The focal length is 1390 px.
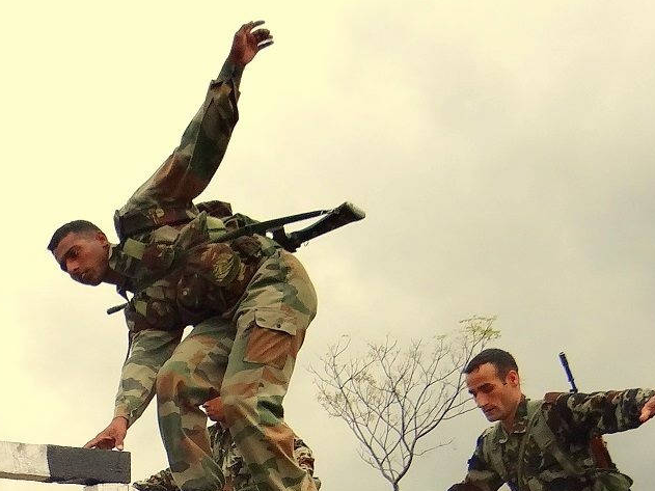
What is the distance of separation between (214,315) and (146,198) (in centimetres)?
68

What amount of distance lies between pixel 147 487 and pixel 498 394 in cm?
201

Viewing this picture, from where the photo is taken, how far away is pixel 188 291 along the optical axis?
691 centimetres

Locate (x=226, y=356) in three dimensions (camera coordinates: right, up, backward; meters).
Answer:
(-0.50, -0.55, -6.88)

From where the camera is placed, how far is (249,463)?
649 centimetres

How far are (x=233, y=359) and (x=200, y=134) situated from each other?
3.69 feet

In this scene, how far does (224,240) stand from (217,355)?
573mm

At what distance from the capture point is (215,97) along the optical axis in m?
6.71

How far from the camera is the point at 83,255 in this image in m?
7.14

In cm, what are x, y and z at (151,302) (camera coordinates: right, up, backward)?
(-90, -29, -705)

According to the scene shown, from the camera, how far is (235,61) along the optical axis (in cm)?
663

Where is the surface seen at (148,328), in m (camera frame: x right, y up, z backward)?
(-0.93, -0.43, -7.15)

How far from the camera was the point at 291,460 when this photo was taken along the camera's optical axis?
6.53 m

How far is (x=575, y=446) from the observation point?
7.55 metres

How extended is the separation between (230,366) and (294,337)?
338 mm

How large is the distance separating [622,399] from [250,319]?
1.92 metres

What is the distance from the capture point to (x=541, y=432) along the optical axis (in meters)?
7.60

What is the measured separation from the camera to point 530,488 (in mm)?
7645
